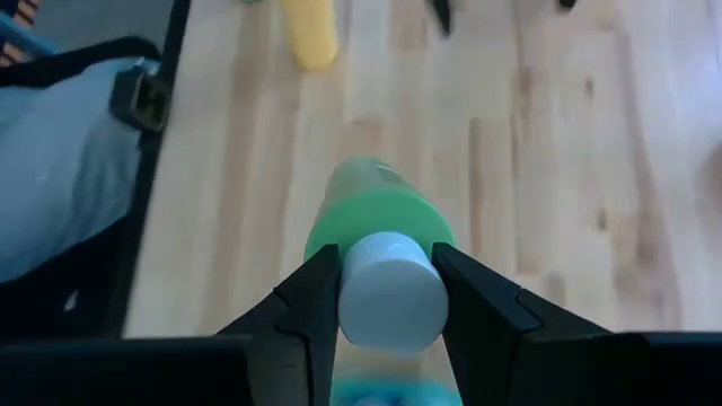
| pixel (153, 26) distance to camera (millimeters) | 1353 |
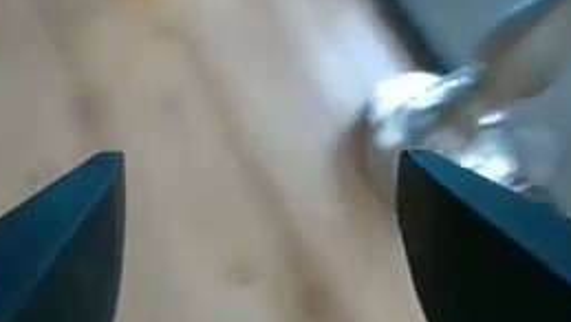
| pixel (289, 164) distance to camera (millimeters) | 564 |
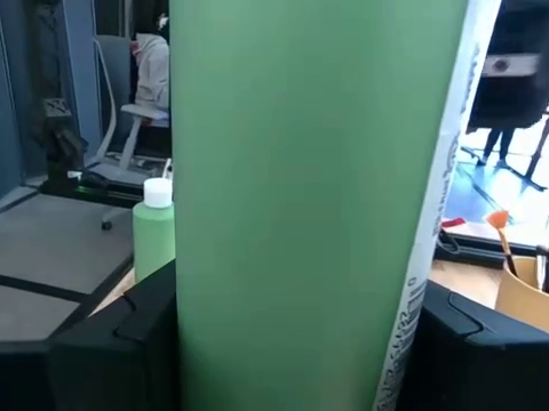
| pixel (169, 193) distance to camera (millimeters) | 361 |
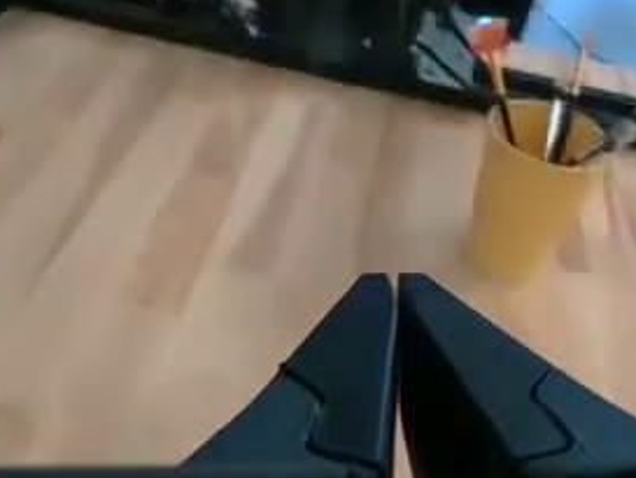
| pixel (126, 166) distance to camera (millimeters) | 555 |
